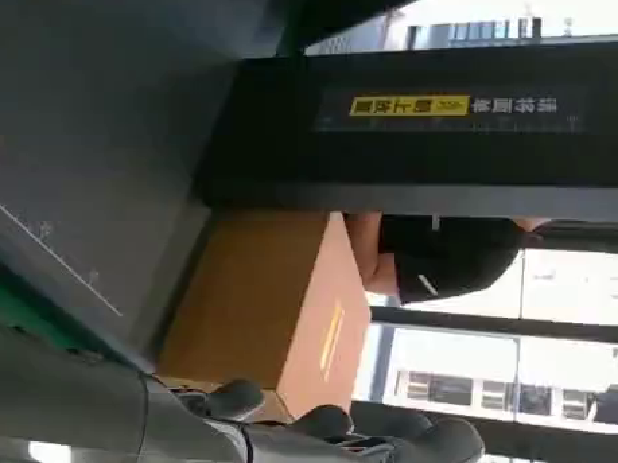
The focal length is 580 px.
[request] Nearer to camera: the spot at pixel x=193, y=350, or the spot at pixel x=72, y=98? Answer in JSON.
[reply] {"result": "spot at pixel x=72, y=98"}
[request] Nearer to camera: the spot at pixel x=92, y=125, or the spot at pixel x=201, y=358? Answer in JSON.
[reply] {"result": "spot at pixel x=92, y=125"}
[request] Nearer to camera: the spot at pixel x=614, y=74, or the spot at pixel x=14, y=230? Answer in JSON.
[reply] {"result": "spot at pixel x=14, y=230"}
